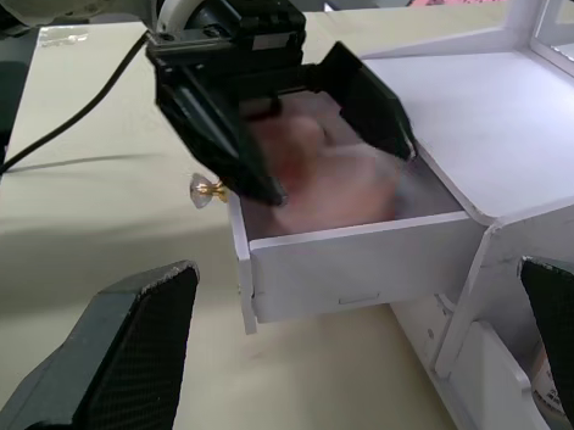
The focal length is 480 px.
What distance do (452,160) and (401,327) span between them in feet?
0.39

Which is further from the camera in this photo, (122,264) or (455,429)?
(122,264)

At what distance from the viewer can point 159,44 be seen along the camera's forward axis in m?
0.20

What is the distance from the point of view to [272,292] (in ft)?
0.64

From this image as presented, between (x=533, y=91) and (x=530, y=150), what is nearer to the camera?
(x=530, y=150)

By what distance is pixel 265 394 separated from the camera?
0.862 feet

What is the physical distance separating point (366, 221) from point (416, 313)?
0.283ft

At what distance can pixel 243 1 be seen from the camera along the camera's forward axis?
22.1 centimetres

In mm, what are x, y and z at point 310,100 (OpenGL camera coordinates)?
(13, 62, -262)

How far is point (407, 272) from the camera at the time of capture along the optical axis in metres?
0.21

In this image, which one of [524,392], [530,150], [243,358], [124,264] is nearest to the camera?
[524,392]

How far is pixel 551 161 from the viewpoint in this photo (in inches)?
8.85

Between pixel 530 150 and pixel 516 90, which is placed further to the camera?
pixel 516 90

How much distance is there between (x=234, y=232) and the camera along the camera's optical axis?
0.625ft

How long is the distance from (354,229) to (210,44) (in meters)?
0.10

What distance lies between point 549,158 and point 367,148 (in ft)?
0.29

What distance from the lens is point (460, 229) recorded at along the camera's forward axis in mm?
198

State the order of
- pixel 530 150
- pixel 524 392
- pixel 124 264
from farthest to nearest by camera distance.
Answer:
1. pixel 124 264
2. pixel 530 150
3. pixel 524 392

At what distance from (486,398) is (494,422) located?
1.1 cm

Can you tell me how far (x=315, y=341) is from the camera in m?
0.29

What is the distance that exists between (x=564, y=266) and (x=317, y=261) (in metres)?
0.11

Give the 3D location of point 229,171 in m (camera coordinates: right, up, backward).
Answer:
(-0.023, 0.018, -0.195)

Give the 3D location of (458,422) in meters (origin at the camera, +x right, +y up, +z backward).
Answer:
(0.091, -0.110, -0.242)
